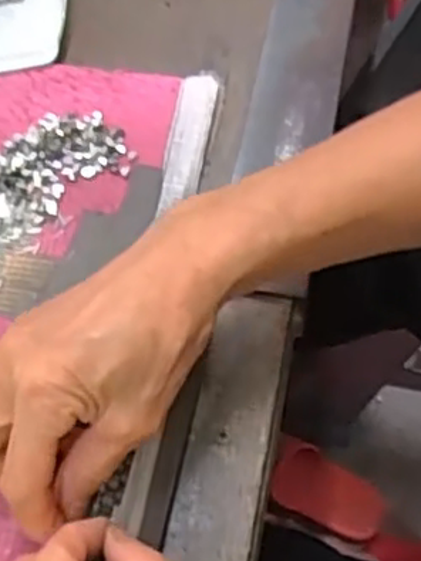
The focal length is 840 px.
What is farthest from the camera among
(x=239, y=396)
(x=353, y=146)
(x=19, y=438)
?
(x=239, y=396)

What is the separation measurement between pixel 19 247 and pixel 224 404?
13.2cm

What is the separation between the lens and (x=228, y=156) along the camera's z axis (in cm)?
46.5

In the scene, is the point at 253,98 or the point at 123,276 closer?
the point at 123,276

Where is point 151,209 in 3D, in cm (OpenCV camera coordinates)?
(-3.1, -3.8, 44.5)

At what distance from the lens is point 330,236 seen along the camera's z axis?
35.0 centimetres

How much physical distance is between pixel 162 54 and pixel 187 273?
0.220 meters

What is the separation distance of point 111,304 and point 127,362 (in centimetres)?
2.4

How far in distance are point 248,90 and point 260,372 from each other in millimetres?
173

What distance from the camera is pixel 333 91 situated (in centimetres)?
47.7

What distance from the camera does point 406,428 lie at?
109.5 cm

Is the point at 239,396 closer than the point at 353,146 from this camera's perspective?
No

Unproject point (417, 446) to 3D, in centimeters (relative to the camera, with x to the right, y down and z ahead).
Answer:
(25.8, 20.7, 109.3)

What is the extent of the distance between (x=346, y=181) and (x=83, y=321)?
12.2 cm

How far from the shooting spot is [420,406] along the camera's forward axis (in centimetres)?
109.4

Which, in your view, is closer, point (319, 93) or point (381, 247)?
point (381, 247)

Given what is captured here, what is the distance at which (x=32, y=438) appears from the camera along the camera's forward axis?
0.317 meters

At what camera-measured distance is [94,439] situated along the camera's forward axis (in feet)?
1.107

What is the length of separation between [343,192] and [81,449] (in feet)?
0.486

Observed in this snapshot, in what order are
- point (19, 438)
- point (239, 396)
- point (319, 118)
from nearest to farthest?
point (19, 438) → point (239, 396) → point (319, 118)

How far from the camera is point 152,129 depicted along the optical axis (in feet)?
1.516

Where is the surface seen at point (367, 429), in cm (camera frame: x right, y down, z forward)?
(19.8, 18.8, 109.9)

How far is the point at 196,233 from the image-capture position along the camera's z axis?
0.338 m
